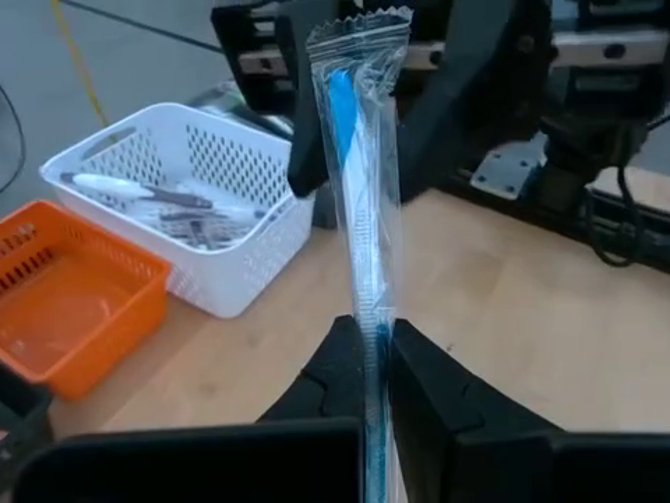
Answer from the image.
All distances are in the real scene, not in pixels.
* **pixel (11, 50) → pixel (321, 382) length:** 3562mm.
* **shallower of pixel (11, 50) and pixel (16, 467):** Pixel (16, 467).
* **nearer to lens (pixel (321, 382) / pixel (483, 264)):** Pixel (321, 382).
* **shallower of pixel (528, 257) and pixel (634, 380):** Pixel (634, 380).
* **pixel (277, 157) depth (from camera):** 410mm.
